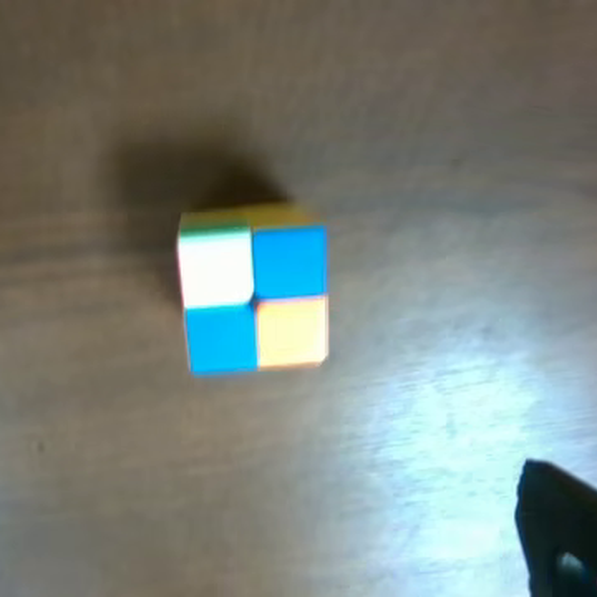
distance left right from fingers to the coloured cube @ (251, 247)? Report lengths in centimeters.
0.7 cm right.

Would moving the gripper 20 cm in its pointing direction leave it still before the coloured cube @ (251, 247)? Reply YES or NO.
NO.

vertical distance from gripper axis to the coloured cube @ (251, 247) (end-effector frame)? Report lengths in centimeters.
1.1 cm up.

